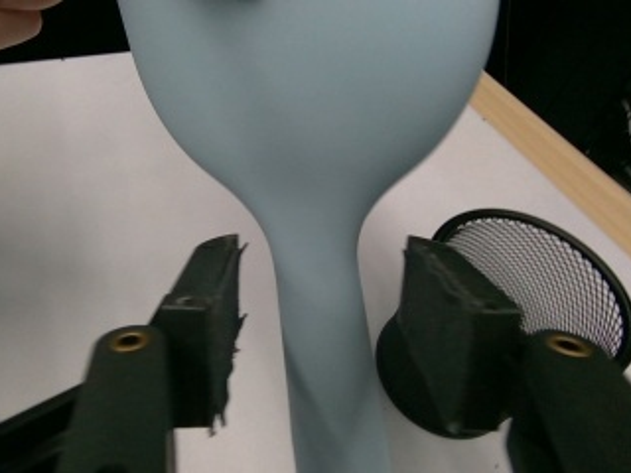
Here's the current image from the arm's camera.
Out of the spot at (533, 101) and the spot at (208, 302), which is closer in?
The spot at (208, 302)

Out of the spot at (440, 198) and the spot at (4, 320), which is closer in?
The spot at (4, 320)

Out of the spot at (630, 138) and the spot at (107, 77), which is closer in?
The spot at (107, 77)

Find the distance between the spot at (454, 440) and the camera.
24.5 centimeters

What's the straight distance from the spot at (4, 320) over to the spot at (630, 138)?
167.0 centimeters

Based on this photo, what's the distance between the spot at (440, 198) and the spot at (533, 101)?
123.9 centimeters

